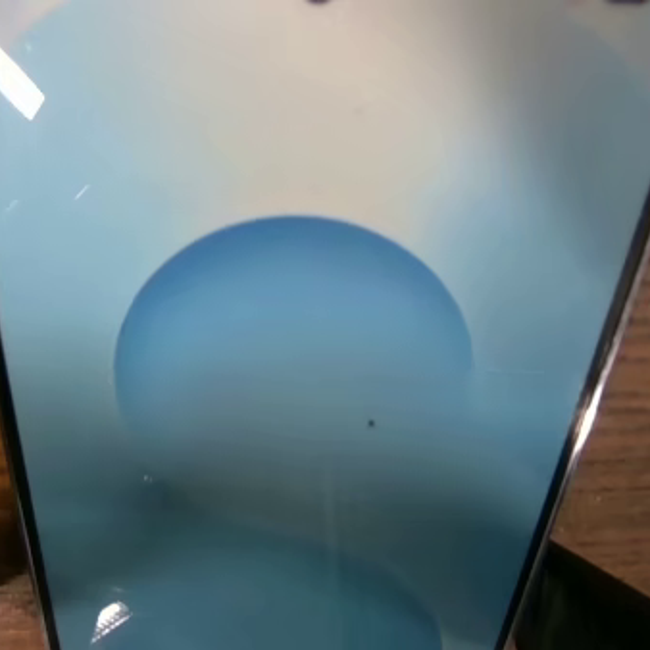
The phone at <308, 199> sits 59 mm from the gripper's fingertips.
